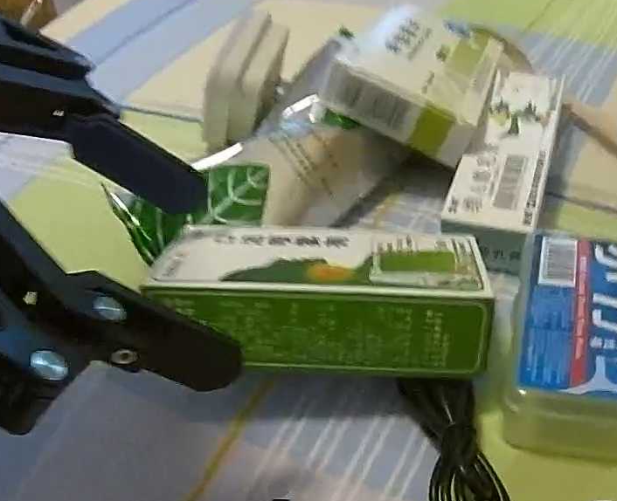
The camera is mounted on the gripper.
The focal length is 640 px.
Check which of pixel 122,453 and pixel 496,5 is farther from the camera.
Pixel 496,5
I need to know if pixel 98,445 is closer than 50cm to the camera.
Yes
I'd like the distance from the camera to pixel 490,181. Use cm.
About 27.1cm
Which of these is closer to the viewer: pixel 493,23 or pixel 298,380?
Pixel 298,380
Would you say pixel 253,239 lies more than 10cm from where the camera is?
Yes
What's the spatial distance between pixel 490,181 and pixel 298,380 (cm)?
About 11.6cm
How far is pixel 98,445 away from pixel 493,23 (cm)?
About 37.8cm
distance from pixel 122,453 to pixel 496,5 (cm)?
About 40.7cm
